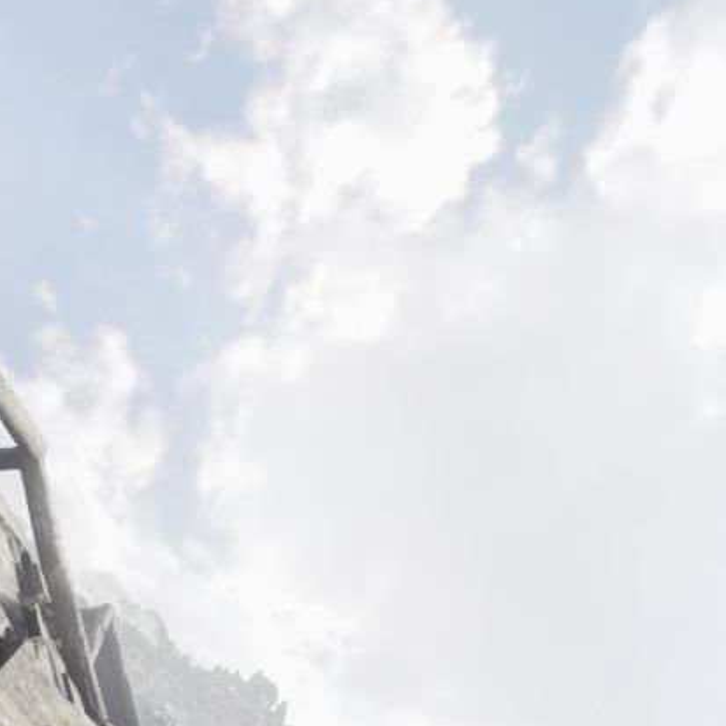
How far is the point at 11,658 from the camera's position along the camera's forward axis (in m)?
5.23

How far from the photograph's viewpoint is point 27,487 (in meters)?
10.4

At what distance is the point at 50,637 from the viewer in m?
7.88

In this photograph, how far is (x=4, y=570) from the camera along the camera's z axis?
6.27 meters

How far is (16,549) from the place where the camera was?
726 centimetres

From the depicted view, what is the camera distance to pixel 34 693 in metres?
5.89
